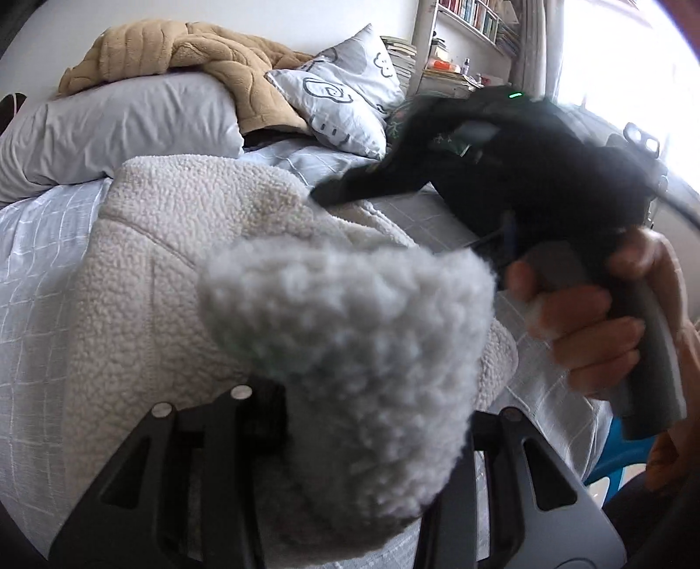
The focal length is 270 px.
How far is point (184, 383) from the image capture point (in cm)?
9.3

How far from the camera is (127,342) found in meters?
0.09

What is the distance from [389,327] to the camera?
0.06m

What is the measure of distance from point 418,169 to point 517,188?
2.03 inches

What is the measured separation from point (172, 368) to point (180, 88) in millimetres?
624

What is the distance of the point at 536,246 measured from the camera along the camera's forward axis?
103 mm

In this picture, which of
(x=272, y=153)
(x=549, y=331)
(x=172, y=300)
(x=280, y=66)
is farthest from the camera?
(x=280, y=66)

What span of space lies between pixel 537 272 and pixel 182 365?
162 millimetres

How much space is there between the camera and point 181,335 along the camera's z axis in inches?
4.06

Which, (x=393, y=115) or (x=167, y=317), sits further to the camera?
(x=393, y=115)

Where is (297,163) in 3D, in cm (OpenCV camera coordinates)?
(-9.7, -26.3, 56.6)

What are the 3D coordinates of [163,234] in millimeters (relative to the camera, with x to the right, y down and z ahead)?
(-105, -27, 134)

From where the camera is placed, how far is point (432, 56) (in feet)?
3.33

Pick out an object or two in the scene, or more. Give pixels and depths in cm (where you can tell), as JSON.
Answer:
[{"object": "pale blue checked cover", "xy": [39, 245]}, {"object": "cream fleece jacket", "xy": [166, 272], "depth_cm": 12.0}, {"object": "grey pillow", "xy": [122, 127]}, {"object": "patterned pillow", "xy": [341, 96], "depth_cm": 61.9}, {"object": "tan blanket", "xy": [183, 48]}]

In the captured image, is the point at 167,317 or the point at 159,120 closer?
the point at 167,317

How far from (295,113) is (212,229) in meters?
0.56

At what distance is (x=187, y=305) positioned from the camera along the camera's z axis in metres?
0.11

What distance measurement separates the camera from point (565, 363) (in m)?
0.08
